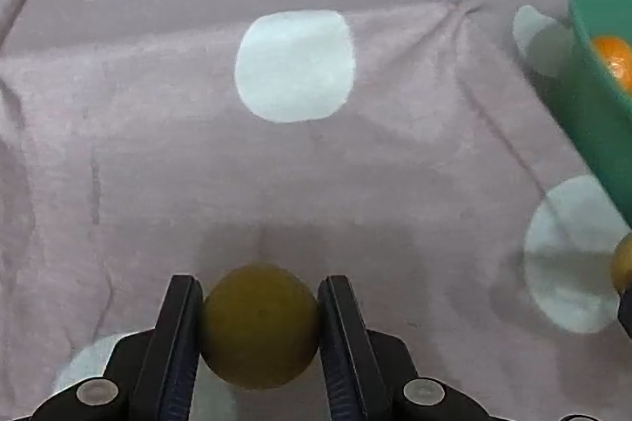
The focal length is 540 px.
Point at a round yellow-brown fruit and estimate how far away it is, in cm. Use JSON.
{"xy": [258, 324], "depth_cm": 10.4}
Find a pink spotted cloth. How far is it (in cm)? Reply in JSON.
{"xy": [91, 124], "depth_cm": 26.2}
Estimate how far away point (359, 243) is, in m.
0.230
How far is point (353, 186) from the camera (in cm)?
25.0
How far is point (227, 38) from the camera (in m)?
0.277
